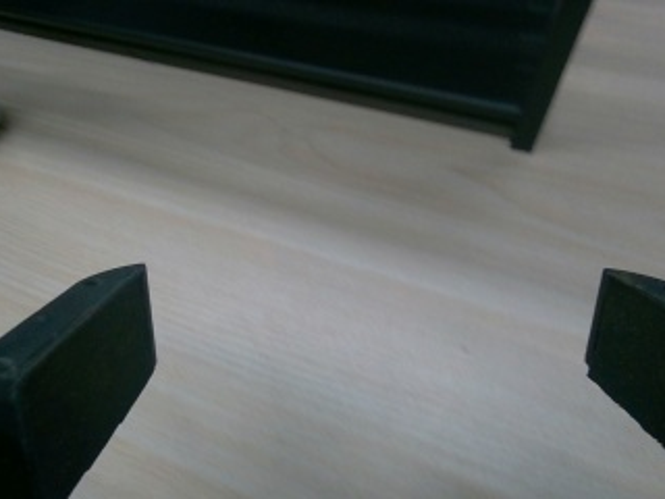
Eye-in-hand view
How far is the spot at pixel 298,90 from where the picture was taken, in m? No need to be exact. 0.34 m
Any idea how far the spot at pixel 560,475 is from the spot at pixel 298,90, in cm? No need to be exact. 29 cm
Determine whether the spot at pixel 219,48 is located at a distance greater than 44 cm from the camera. no
